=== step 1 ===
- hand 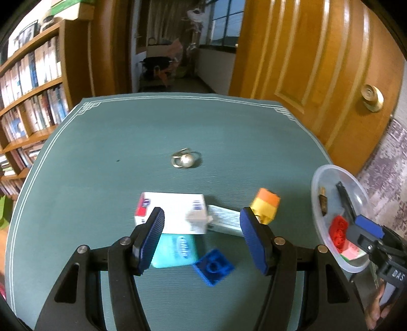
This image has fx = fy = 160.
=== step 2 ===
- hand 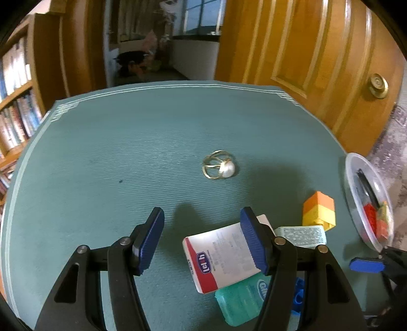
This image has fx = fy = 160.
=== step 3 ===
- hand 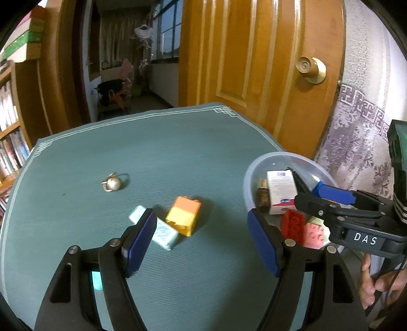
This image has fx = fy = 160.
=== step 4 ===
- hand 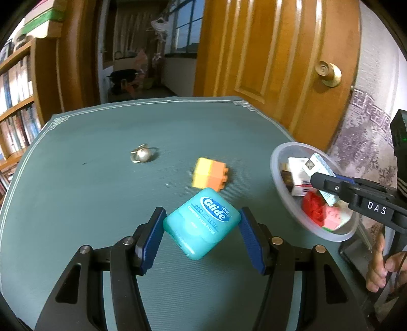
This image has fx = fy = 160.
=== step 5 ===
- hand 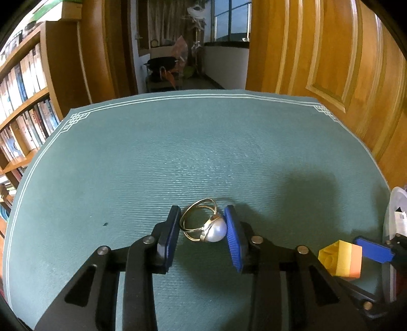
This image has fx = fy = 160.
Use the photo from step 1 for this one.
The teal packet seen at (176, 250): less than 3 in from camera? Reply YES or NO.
NO
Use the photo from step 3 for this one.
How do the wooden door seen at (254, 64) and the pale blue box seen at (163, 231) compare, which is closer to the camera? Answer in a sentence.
Measured from the camera, the closer of the wooden door seen at (254, 64) and the pale blue box seen at (163, 231) is the pale blue box.
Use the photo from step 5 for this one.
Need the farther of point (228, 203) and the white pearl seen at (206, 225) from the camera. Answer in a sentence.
Given point (228, 203) and the white pearl seen at (206, 225), the farther one from the lens is point (228, 203).
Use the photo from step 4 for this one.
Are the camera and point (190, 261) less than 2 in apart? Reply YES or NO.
NO
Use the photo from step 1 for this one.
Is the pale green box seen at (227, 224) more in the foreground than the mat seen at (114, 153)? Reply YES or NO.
YES
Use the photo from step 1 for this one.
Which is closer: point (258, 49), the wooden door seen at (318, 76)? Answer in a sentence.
Of point (258, 49) and the wooden door seen at (318, 76), the shallower in depth is the wooden door seen at (318, 76).
